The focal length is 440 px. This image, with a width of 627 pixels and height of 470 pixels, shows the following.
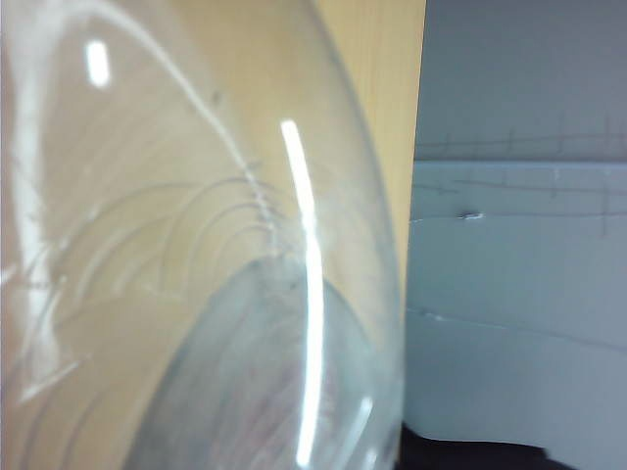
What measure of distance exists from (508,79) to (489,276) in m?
0.76

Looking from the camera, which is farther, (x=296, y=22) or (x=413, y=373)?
(x=413, y=373)

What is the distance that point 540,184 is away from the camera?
166.2 cm

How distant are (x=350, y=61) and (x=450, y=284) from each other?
1.49 meters

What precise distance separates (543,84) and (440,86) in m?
0.38

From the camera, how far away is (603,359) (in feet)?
5.16

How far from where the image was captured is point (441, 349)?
5.914 ft

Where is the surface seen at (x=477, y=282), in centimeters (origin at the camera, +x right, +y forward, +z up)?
(62.1, 175.2, -19.2)

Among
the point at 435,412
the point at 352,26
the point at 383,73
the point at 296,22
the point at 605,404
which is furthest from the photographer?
the point at 435,412

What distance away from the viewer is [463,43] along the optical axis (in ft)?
5.86

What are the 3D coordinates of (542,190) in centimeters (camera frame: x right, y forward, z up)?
(82.6, 165.8, 16.0)

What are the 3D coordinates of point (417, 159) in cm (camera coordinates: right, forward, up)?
(41.3, 186.6, 31.2)

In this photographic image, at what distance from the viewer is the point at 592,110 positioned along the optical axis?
1.59 meters

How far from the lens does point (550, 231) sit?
64.77 inches

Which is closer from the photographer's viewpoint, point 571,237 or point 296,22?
point 296,22

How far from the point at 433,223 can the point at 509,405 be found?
750 mm

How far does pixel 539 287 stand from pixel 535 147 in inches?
20.53

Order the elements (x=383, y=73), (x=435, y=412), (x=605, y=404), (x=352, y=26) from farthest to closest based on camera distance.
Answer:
(x=435, y=412) > (x=605, y=404) > (x=383, y=73) > (x=352, y=26)

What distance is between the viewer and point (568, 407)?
1.62m

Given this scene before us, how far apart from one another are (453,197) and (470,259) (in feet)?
0.85

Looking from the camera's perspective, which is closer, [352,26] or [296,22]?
[296,22]

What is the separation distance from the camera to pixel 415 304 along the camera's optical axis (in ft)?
6.08

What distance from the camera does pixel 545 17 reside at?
1.66m
